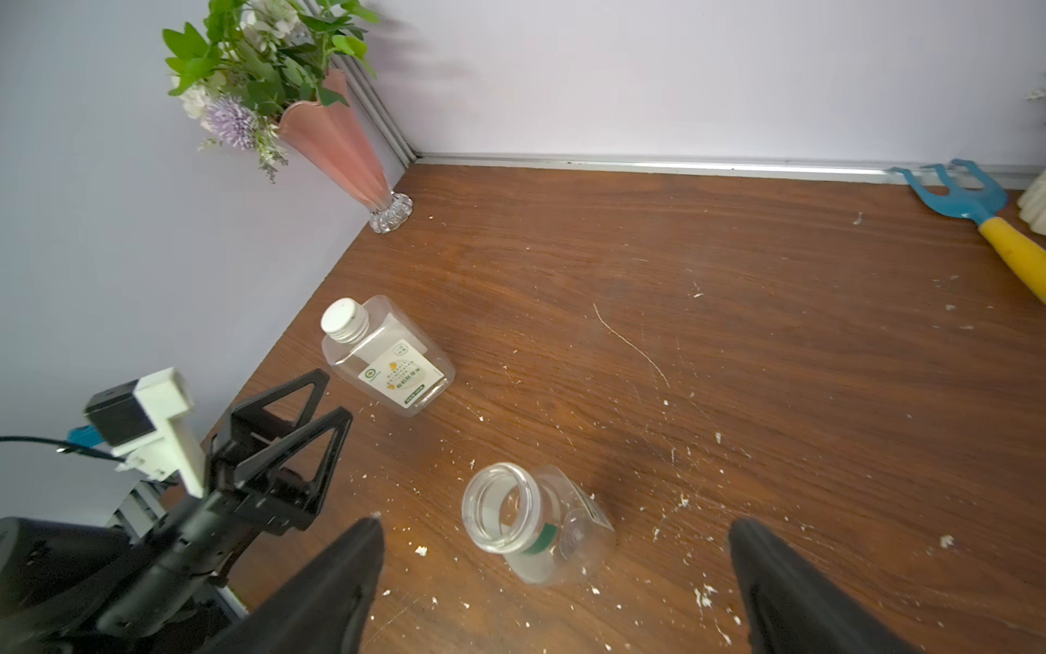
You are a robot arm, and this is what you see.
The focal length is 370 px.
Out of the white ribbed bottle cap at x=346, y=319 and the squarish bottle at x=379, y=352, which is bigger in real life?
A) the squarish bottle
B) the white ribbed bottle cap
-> A
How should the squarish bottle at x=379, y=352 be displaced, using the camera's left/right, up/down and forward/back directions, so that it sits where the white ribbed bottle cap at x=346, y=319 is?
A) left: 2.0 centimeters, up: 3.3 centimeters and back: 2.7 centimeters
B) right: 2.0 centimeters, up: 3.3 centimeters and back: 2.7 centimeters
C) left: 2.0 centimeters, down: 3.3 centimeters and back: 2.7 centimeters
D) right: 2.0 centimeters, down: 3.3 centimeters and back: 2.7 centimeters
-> A
